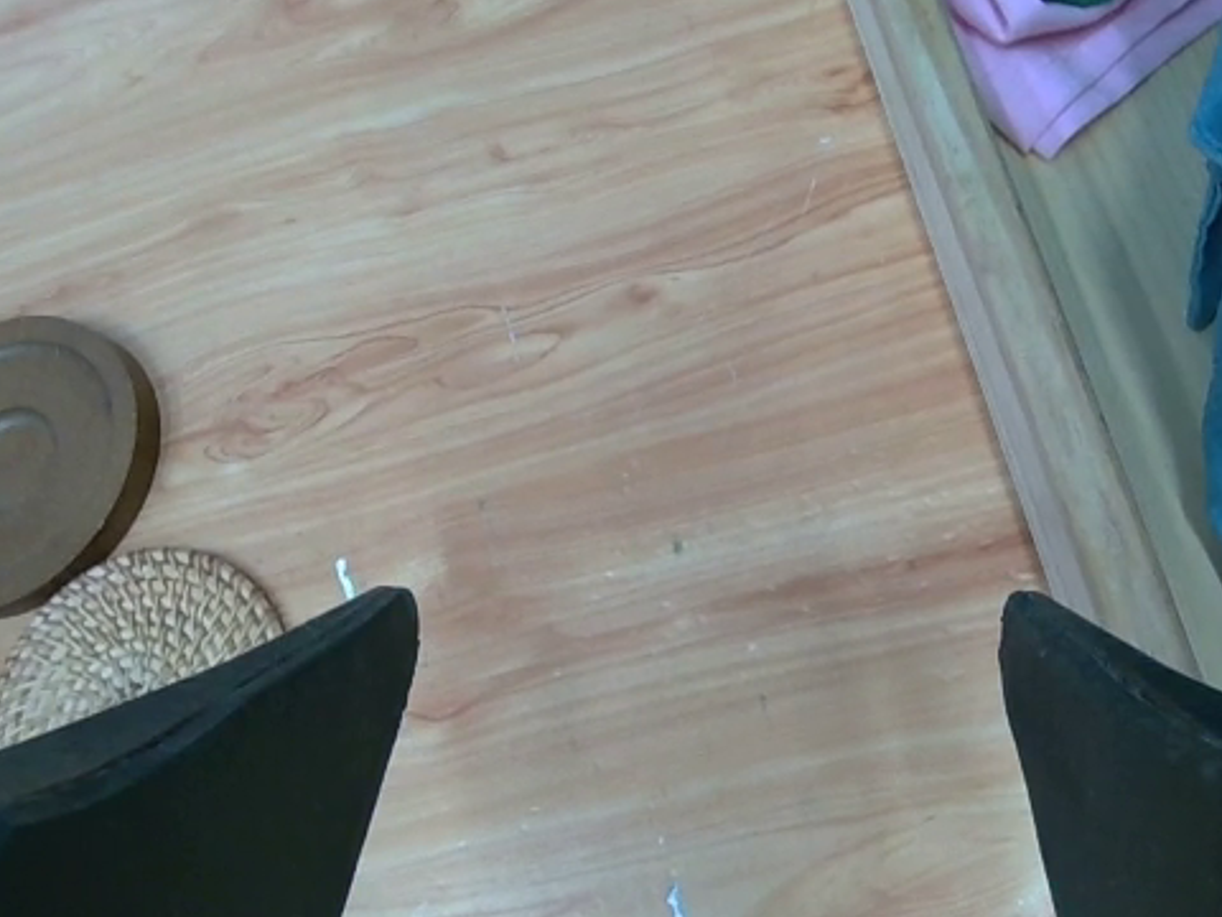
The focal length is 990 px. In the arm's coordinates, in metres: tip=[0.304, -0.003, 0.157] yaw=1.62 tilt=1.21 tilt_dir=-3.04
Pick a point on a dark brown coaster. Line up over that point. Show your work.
Dark brown coaster: at (49, 411)
Going straight down, the gripper lands at: (797, 722)
Gap right in the image ≈ -0.263 m
Gap up in the image ≈ 0.110 m
Image right, in the arm's axes = (cos(yaw), sin(yaw)) = (cos(1.62), sin(1.62)) = (-0.049, 0.999)
Image up, in the arm's axes = (-sin(yaw), cos(yaw)) = (-0.999, -0.049)
Move = gap right · image right + gap up · image up = -0.263 · (-0.049, 0.999) + 0.110 · (-0.999, -0.049) = (-0.097, -0.268) m
Target = tip + move = (0.304, -0.003) + (-0.097, -0.268) = (0.207, -0.271) m
Length of the move = √((-0.097)² + (-0.268)²) = 0.285 m
Lined up already (within 0.02 m)? 0.285 ≥ 0.02, so no
